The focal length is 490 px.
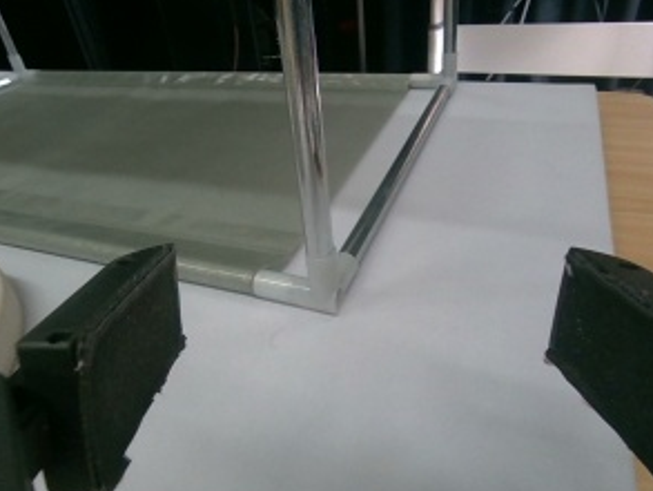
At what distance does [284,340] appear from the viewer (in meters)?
0.18

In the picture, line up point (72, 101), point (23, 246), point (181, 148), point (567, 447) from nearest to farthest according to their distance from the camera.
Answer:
point (567, 447), point (23, 246), point (181, 148), point (72, 101)

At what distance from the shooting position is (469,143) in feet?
1.00

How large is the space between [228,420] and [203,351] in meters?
0.03

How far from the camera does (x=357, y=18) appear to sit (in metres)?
1.74

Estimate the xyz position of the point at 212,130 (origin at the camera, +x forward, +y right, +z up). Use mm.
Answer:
(357, -84, 85)

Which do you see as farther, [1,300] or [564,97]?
[564,97]

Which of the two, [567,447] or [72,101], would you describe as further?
[72,101]

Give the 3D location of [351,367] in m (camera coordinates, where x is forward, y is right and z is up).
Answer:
(0.168, 0.008, -0.042)

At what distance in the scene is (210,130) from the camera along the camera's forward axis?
35.7 centimetres

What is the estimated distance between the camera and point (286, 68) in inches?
5.68

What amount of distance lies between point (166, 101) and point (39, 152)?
0.12 metres

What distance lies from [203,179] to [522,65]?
1.50 m

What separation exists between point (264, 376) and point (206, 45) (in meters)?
1.71

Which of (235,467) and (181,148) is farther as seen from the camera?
(181,148)

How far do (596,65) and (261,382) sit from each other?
1640mm

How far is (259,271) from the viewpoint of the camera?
0.20 metres

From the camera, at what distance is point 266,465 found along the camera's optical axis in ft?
0.46

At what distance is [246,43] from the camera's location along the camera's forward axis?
166.0 cm

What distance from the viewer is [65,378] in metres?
0.06

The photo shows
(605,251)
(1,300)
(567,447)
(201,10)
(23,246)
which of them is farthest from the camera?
(201,10)

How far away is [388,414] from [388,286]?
0.201ft

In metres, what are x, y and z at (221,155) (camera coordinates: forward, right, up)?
(0.318, -0.069, 0.059)
